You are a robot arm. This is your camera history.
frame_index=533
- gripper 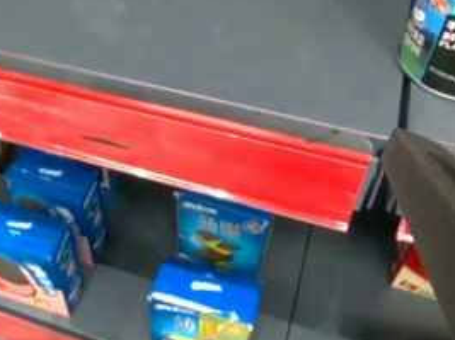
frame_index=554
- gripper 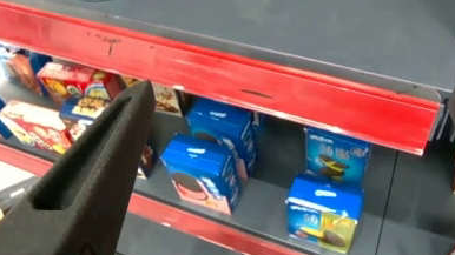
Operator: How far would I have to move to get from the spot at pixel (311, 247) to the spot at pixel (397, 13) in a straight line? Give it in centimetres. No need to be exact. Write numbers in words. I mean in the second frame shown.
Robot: Thirty-nine centimetres
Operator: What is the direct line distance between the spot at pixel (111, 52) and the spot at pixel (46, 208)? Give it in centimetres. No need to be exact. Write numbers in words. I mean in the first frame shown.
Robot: Thirty-one centimetres
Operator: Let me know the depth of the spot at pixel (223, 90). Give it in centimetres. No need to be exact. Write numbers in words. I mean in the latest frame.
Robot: Thirty-one centimetres
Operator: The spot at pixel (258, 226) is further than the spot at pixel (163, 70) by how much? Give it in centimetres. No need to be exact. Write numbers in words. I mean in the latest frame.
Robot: Twenty-seven centimetres
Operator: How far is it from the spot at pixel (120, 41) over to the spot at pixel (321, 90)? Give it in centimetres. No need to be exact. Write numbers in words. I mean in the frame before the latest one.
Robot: Eleven centimetres
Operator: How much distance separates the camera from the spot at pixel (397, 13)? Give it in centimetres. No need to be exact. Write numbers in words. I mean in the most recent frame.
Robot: Twenty-eight centimetres
